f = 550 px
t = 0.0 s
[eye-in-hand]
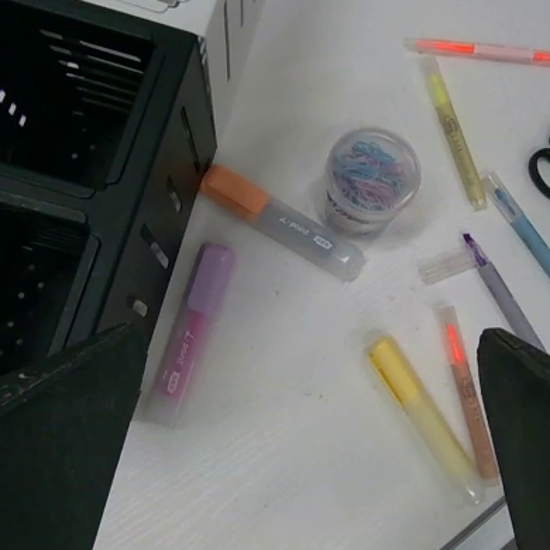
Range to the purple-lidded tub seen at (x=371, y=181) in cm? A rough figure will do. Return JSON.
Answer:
{"answer_cm": 34}
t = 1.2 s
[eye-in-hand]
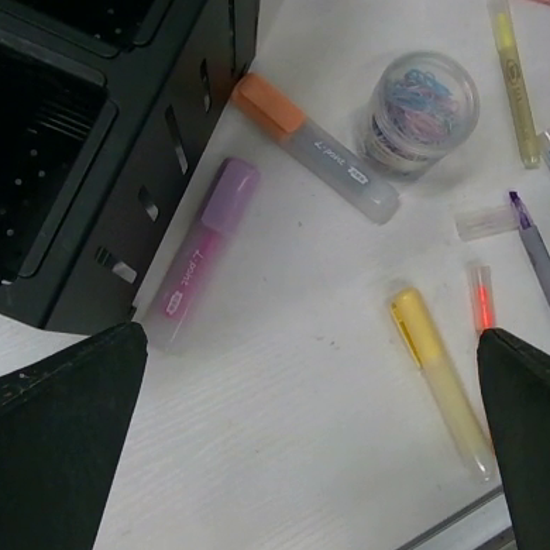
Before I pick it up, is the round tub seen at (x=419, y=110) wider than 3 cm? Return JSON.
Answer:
{"answer": true}
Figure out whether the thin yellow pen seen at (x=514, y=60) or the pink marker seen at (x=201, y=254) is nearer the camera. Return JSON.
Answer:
{"answer": "pink marker"}
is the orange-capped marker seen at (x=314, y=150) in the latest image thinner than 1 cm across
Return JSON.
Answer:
{"answer": false}
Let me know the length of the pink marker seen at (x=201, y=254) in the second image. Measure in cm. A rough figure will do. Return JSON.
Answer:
{"answer_cm": 12}
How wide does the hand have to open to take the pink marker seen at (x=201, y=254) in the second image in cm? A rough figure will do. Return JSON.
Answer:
{"answer_cm": 2}
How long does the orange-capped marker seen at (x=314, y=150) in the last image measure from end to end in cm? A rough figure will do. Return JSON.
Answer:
{"answer_cm": 12}
